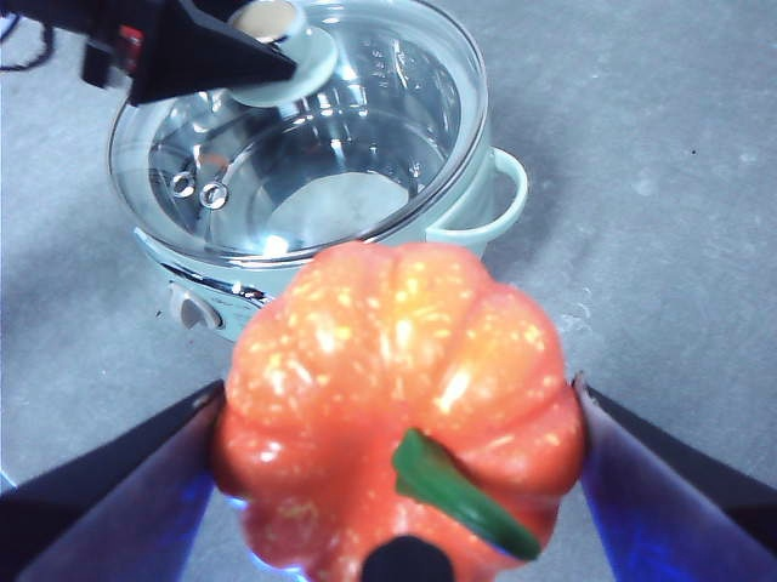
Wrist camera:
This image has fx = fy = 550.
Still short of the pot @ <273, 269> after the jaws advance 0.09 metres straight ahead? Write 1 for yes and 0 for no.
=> 1
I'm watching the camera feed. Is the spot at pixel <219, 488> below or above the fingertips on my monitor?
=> below
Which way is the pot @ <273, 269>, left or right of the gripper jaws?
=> left
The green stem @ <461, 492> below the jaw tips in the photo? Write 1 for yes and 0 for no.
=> 1
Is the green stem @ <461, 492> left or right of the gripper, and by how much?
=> right 0.010 metres
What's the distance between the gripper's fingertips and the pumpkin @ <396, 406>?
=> approximately 0.041 metres
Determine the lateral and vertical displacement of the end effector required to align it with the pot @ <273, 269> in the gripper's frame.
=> left 0.066 metres, down 0.024 metres
